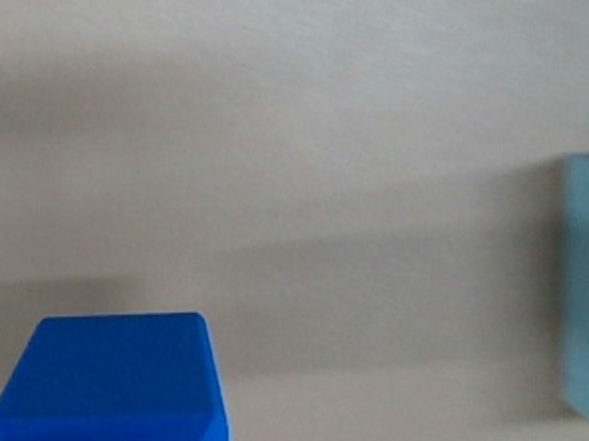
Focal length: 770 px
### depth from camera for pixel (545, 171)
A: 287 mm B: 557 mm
A

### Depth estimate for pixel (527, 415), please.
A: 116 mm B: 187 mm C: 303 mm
C

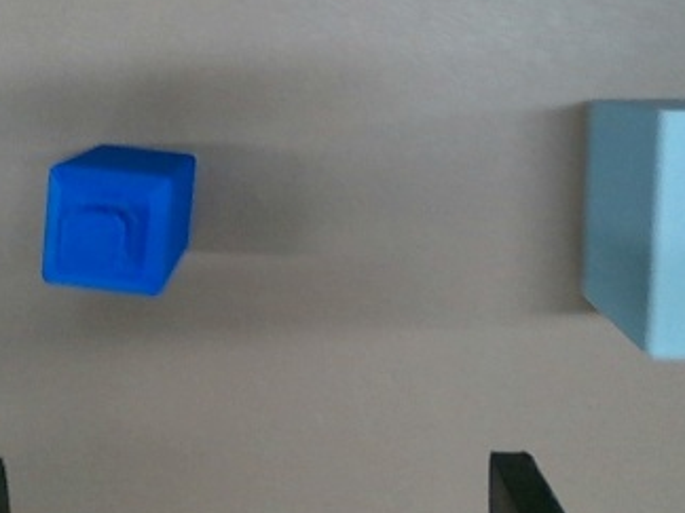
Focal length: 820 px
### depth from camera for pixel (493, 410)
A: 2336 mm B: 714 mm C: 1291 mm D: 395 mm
D

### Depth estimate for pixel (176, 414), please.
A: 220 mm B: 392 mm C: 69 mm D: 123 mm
B

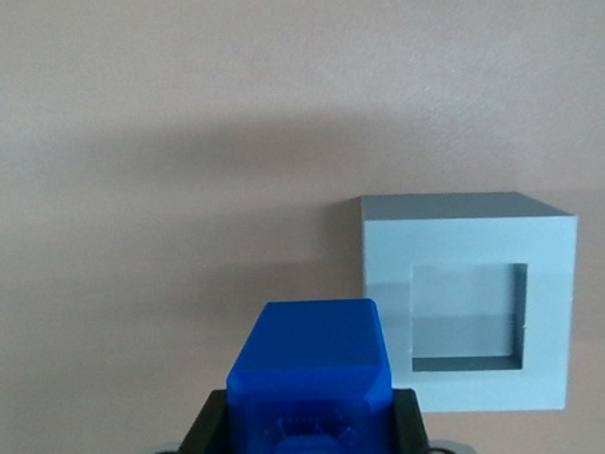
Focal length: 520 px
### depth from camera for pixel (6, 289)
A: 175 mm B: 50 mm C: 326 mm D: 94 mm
C

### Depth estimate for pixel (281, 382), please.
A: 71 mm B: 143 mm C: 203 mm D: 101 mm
B

